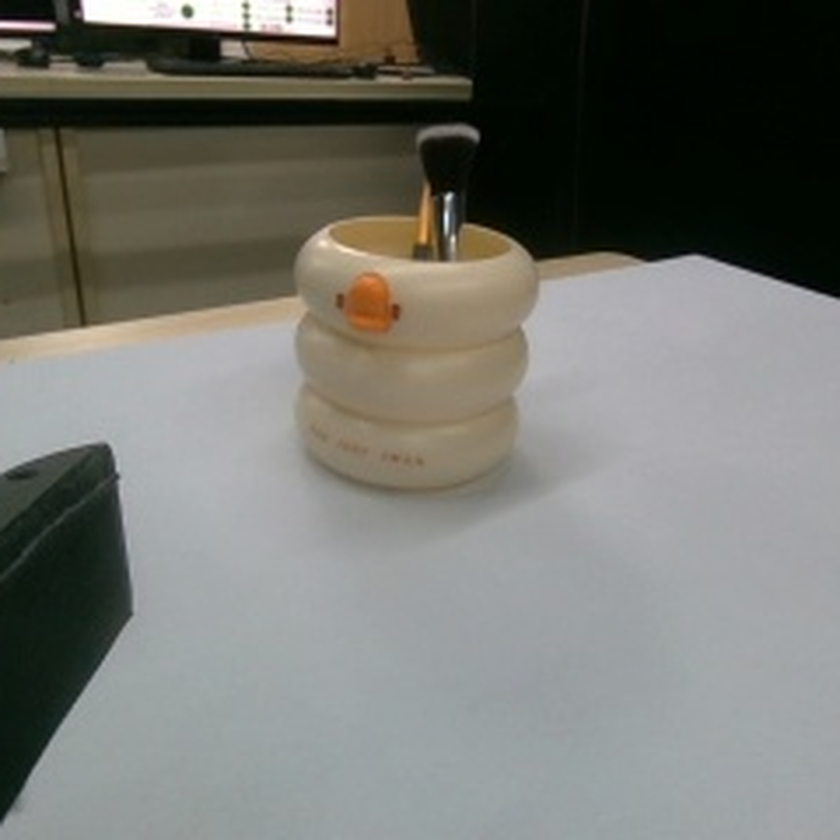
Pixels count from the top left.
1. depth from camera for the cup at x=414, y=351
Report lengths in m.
About 0.297m from the camera.
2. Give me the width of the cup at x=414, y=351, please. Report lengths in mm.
Probably around 95mm.
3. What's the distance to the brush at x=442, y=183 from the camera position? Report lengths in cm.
Roughly 34.1cm.
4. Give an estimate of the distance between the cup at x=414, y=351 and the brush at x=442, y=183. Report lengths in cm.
It comes to 9.2cm.
